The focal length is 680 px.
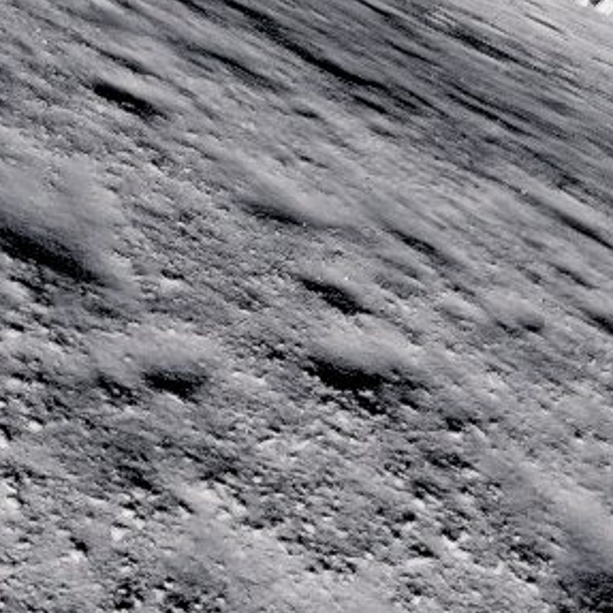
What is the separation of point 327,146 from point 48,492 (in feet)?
20.6

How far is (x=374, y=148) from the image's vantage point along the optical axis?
9225 millimetres

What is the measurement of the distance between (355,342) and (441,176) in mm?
4789

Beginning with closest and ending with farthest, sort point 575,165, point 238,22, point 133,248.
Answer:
point 133,248
point 238,22
point 575,165

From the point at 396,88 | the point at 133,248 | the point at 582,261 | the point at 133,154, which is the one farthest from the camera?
the point at 396,88

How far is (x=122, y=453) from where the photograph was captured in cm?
352

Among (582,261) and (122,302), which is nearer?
(122,302)

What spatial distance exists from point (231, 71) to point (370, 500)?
6839mm

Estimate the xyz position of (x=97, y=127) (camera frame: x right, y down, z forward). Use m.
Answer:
(-1.96, -1.64, 6.38)

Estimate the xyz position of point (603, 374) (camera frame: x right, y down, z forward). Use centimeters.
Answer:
(283, 69, 676)

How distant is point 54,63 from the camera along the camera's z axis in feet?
23.3

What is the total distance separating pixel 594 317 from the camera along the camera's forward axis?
784 cm

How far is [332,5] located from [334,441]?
13.4m

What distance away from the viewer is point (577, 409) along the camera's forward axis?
6022 millimetres

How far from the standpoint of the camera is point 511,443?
204 inches

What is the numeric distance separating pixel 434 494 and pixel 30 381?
8.39 ft

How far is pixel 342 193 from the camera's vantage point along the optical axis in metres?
7.59

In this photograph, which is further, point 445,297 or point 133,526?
point 445,297

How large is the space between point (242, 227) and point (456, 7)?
761 inches

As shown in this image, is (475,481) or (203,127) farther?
(203,127)

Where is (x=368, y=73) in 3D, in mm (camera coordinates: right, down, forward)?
(1010, -3915, 12183)

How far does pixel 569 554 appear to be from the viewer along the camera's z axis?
4437 mm

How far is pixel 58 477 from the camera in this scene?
3.24m
